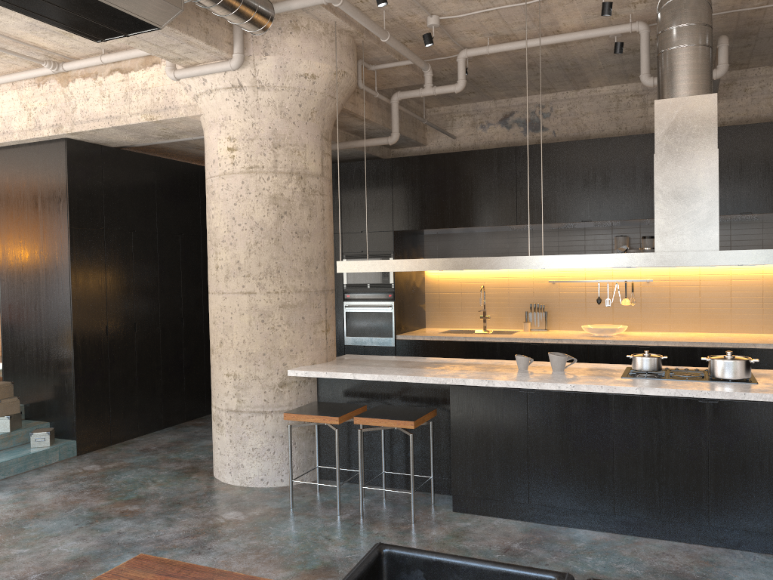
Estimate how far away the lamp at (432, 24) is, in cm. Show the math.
Endpoints: (434, 14), (428, 47)
Real size ≈ 27.4 cm
Size in pixels = √((434 - 428)² + (47 - 14)²) = 34 px
Focal length ≈ 670 px
Depth = focal length × real size / size in pixels = 670 × 27.4 / 34 = 539.9 cm
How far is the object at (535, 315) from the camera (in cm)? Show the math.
Endpoints: (535, 302), (535, 330)
Real size ≈ 33.4 cm
Size in pixels = 330 - 302 = 28 px
Depth = focal length × real size / size in pixels = 670 × 33.4 / 28 = 799.2 cm
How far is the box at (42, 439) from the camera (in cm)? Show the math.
Endpoints: (30, 438), (54, 438)
Real size ≈ 22.8 cm
Size in pixels = 54 - 30 = 24 px
Depth = focal length × real size / size in pixels = 670 × 22.8 / 24 = 636.5 cm
